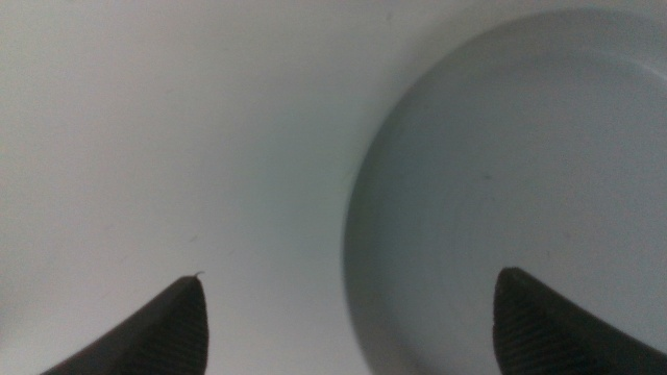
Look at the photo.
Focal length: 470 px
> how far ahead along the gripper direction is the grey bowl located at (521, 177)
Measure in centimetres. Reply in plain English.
The grey bowl located at (521, 177): 8.2cm.
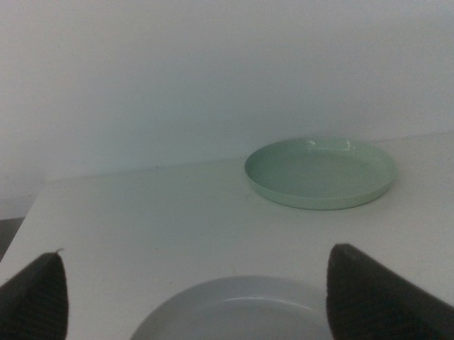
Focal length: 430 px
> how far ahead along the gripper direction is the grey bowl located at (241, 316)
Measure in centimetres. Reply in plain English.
The grey bowl: 19.9cm.
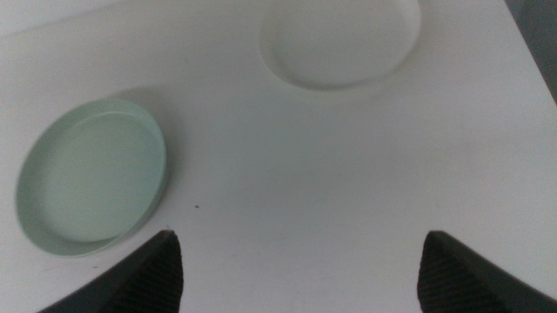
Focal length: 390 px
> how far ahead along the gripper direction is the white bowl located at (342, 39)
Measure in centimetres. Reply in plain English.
The white bowl located at (342, 39): 38.2cm.
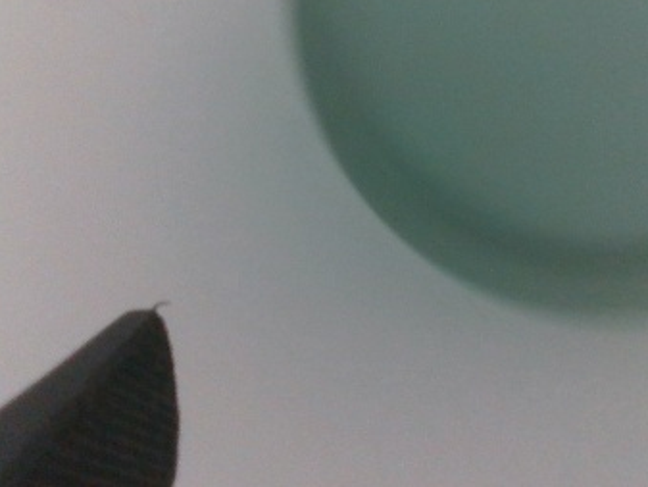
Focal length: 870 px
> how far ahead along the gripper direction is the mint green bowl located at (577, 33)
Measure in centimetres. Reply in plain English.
The mint green bowl: 18.1cm.
